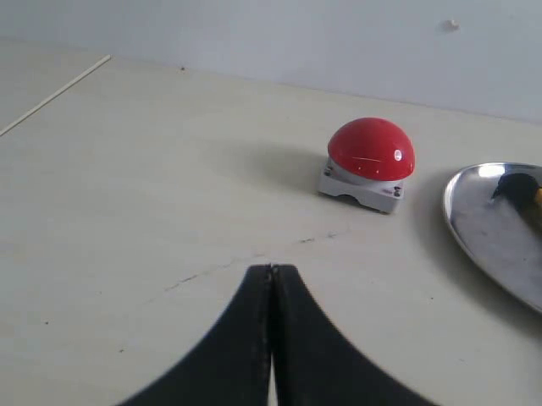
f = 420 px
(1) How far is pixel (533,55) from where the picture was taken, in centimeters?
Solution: 59 cm
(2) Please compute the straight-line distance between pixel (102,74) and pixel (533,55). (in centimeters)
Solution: 63 cm
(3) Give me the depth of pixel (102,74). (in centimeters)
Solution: 64 cm
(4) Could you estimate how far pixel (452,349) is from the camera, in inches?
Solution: 12 in
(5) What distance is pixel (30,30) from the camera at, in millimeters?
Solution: 700 mm
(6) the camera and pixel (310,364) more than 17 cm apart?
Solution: no
